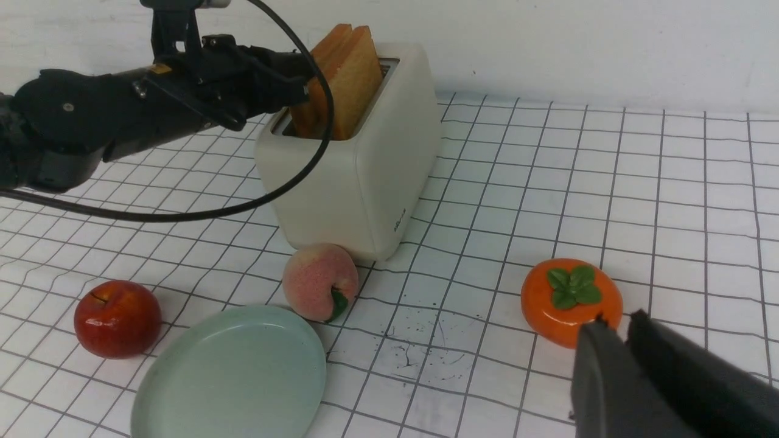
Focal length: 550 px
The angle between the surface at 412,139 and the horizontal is 88°.
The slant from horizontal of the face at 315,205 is 86°.
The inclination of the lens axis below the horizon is 44°.
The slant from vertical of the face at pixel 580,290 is 82°.
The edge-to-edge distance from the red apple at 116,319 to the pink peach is 139 mm.
